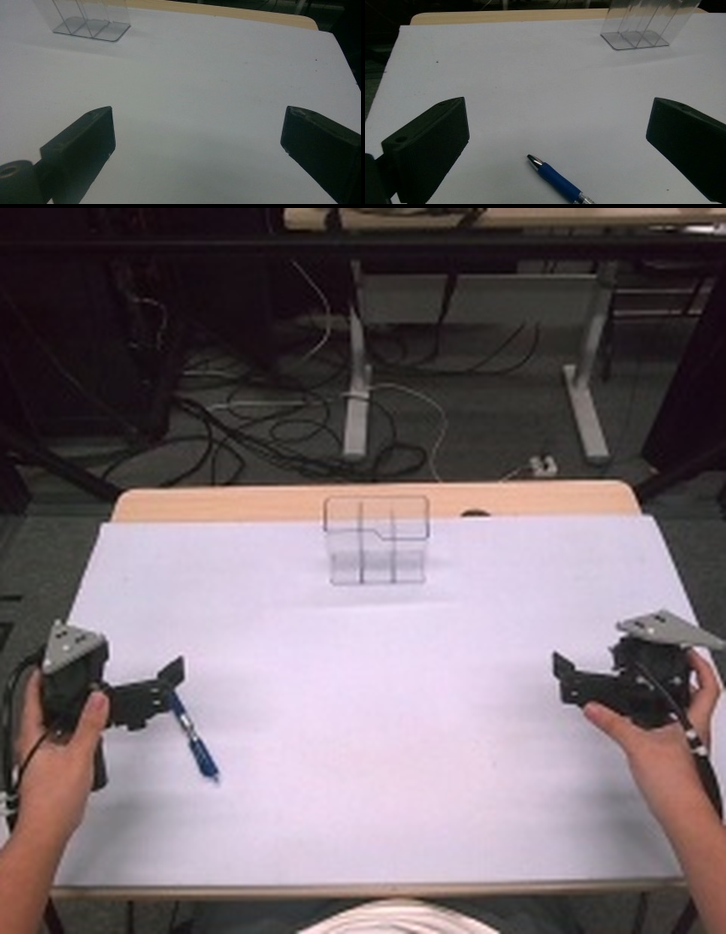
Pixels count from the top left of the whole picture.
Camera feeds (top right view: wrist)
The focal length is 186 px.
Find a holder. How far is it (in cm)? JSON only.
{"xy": [642, 22], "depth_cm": 31.2}
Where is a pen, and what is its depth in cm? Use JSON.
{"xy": [558, 178], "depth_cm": 15.9}
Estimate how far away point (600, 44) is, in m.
0.332
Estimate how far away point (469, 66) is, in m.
0.256
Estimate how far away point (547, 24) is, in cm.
35.9
